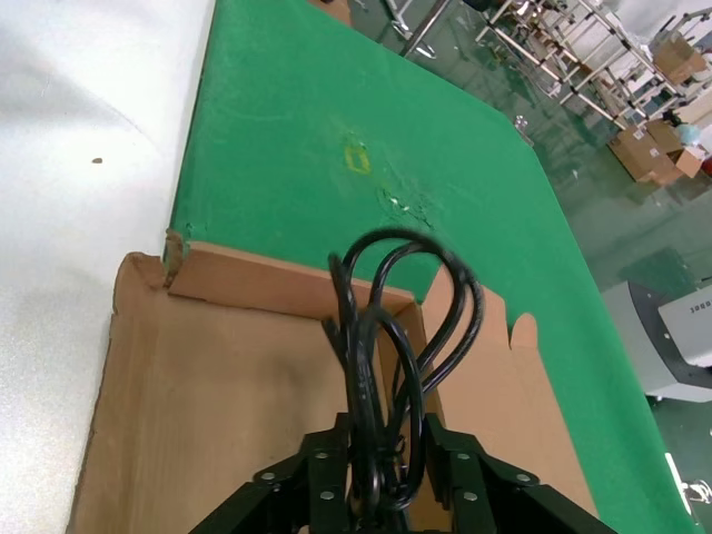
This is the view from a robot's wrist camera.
greater camera distance (point column 622, row 208, point column 265, row 235)	point column 622, row 208
point column 154, row 96 z distance from camera (m)	0.381
range to the box at column 201, row 379 (m)	0.269
